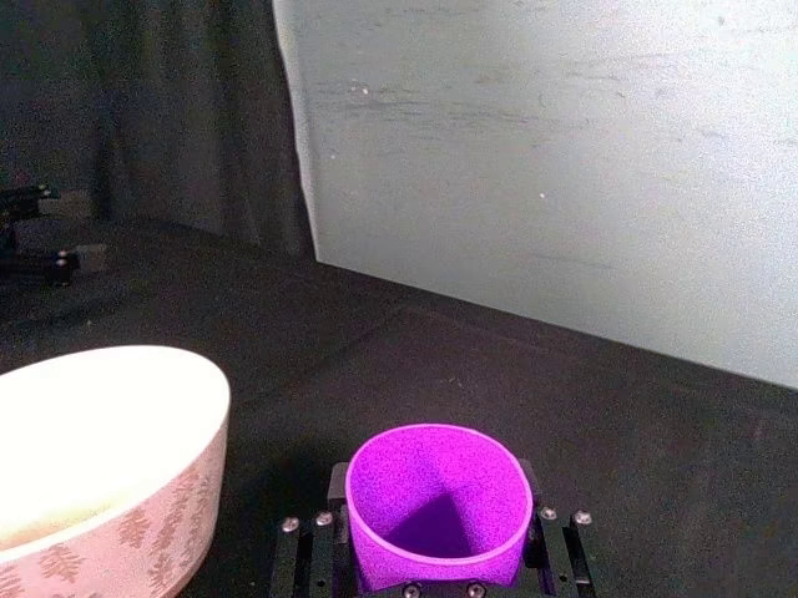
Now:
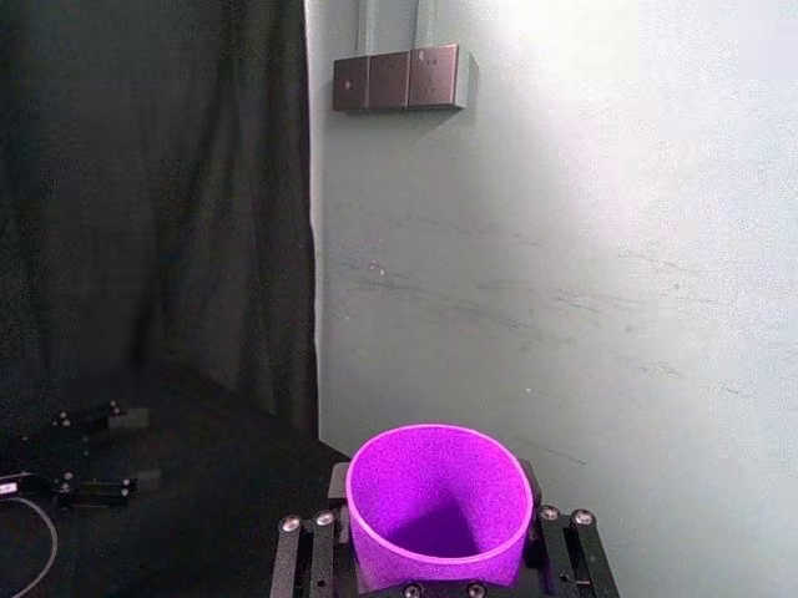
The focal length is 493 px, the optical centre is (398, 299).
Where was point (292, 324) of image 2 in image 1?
[272, 168]
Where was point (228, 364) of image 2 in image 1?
[208, 219]
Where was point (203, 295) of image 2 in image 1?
[166, 139]
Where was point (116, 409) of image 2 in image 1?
[41, 190]
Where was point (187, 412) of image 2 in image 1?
[160, 249]
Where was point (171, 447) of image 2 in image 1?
[142, 277]
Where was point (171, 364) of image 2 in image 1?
[142, 216]
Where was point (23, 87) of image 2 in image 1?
out of view
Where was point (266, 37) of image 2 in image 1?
out of view
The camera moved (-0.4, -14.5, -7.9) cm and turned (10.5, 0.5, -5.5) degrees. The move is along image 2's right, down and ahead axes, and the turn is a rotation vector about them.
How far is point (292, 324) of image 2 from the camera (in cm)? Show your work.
In image 1: (272, 168)
Lens distortion: small
Corrected for the turn = (272, 168) rotated by (-10.5, -0.5, 5.5) degrees = (280, 250)
Parallax in y = 250 - 324 = -74 px
Pixels from centre = 250 - 299 = -49 px
Depth = (focal length * move down - pixels from centre * move ahead) / parallax = (493 * (-14.5) - (-49) * (-7.9)) / (-74) = (-7148.5 - 387.1) / (-74) = -7535.6 / (-74) = 101.8 cm
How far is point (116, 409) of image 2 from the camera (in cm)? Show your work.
In image 1: (41, 190)
Lens distortion: small
Corrected for the turn = (41, 190) rotated by (-10.5, -0.5, 5.5) degrees = (53, 249)
Parallax in y = 249 - 409 = -160 px
Pixels from centre = 249 - 299 = -50 px
Depth = (focal length * move down - pixels from centre * move ahead) / parallax = (493 * (-14.5) - (-50) * (-7.9)) / (-160) = (-7148.5 - 395) / (-160) = -7543.5 / (-160) = 47.1 cm
